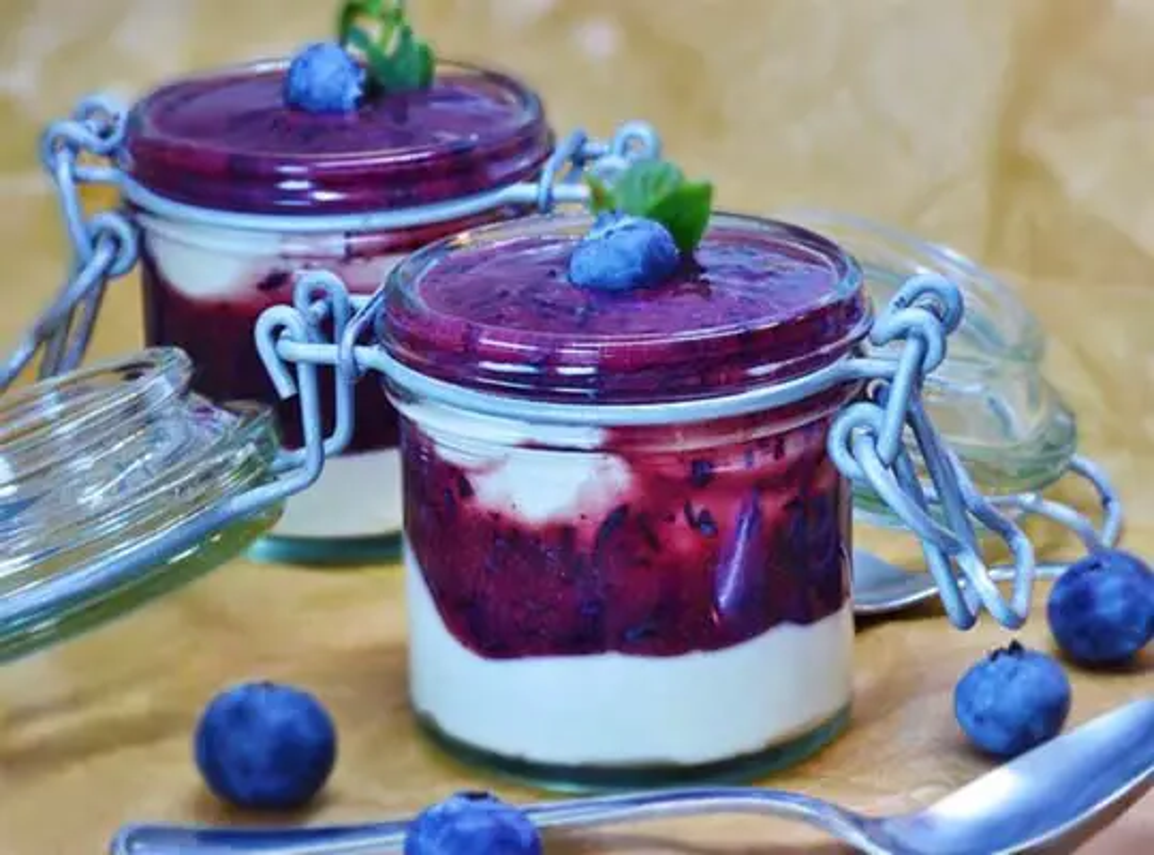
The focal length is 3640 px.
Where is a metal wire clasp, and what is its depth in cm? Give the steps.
Location: (894, 464)
Endpoints: (885, 311), (975, 618)
Span in pixels = √((975 - 885)² + (618 - 311)²) = 320 px
Real span ≈ 4.0 cm
Depth = focal length · real span / span in pixels = 3640 · 4.0 / 320 = 45.5 cm
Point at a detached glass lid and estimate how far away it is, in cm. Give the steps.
Location: (973, 366)
Endpoints: (849, 214), (1050, 484)
Span in pixels = √((1050 - 849)² + (484 - 214)²) = 337 px
Real span ≈ 5.1 cm
Depth = focal length · real span / span in pixels = 3640 · 5.1 / 337 = 55.1 cm
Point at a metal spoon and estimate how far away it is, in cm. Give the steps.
Location: (907, 584)
Endpoints: (853, 588), (1065, 567)
Span in pixels = √((1065 - 853)² + (588 - 567)²) = 213 px
Real span ≈ 3.0 cm
Depth = focal length · real span / span in pixels = 3640 · 3.0 / 213 = 51.3 cm
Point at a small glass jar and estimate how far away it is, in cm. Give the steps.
Location: (622, 511)
Endpoints: (580, 216), (652, 781)
Span in pixels = √((652 - 580)² + (781 - 216)²) = 570 px
Real span ≈ 7.2 cm
Depth = focal length · real span / span in pixels = 3640 · 7.2 / 570 = 46.0 cm
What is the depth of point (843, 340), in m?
0.457
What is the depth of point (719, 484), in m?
0.452
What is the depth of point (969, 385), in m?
0.550
